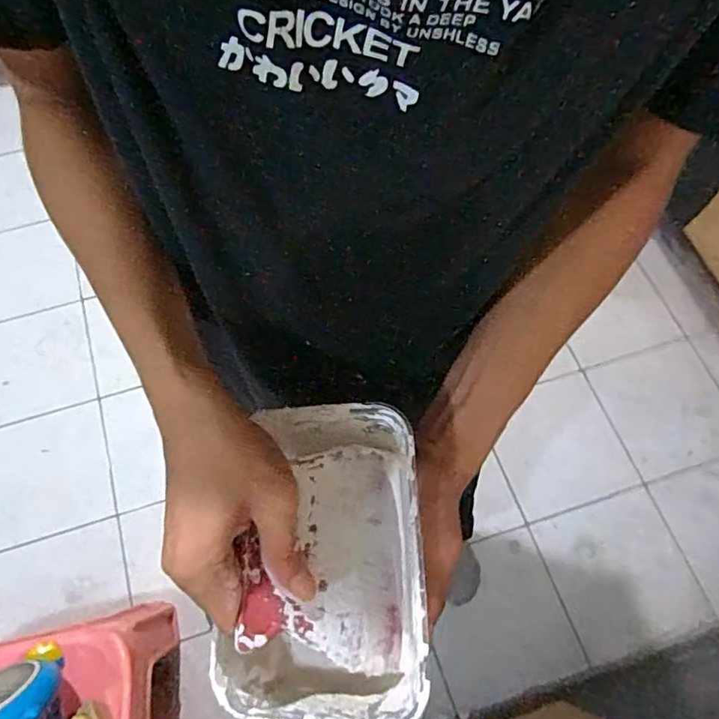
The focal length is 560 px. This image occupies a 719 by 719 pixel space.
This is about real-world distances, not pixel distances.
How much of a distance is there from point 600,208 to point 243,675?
1.177 feet

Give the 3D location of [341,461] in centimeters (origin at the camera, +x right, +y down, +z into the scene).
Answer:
(-1.3, 6.3, 35.0)

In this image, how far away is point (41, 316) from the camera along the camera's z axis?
4.486 ft

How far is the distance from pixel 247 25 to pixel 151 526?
4.025 ft

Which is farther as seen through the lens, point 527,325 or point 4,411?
point 4,411

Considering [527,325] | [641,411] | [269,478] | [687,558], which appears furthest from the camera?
[641,411]

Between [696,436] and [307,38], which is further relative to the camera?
[696,436]

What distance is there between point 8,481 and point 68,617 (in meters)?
0.342

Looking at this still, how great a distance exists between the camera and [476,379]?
388 millimetres

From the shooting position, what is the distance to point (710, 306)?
1448mm

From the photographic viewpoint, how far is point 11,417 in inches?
50.42

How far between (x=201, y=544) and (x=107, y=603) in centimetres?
107.2

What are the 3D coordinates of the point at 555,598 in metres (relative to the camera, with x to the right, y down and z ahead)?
(0.418, 0.521, 1.290)

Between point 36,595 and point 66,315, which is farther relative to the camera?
point 66,315

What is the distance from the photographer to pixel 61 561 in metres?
1.172

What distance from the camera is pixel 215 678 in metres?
0.299

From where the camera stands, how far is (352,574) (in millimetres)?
324

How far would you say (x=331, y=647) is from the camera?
300mm

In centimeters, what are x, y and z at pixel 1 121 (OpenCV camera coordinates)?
(-111.4, -73.6, 160.8)

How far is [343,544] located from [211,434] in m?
0.107

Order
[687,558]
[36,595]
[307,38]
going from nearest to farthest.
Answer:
[307,38] < [36,595] < [687,558]

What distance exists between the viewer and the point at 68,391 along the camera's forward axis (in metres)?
1.315

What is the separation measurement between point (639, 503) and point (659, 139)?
111.7 centimetres
